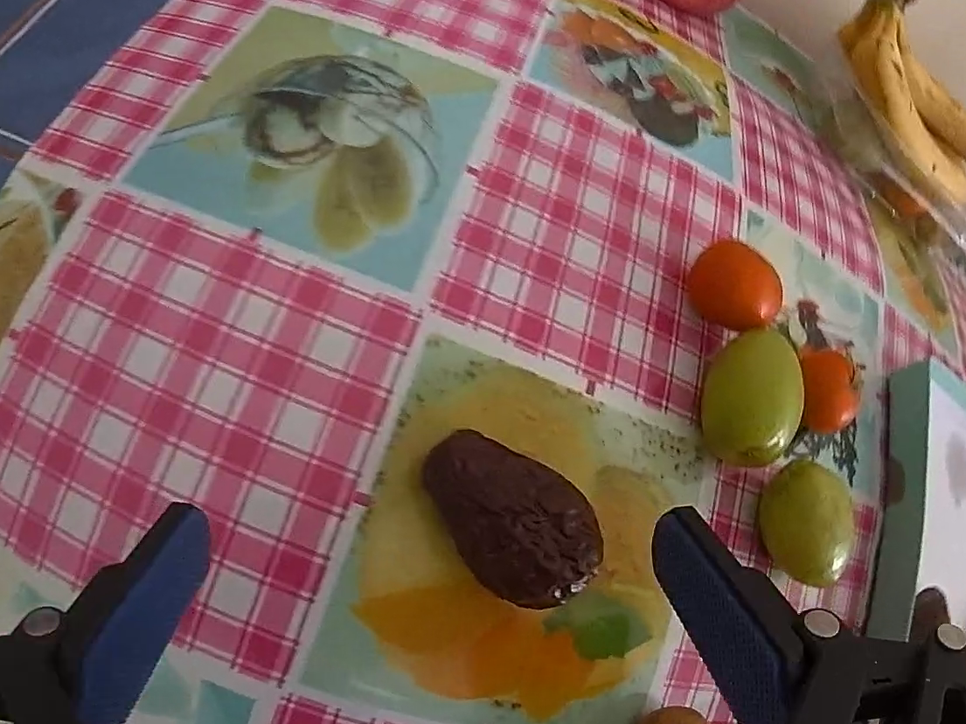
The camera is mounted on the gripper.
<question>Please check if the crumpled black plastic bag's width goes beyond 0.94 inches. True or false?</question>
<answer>not visible</answer>
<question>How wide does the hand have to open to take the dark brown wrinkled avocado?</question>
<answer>approx. 1.4 inches</answer>
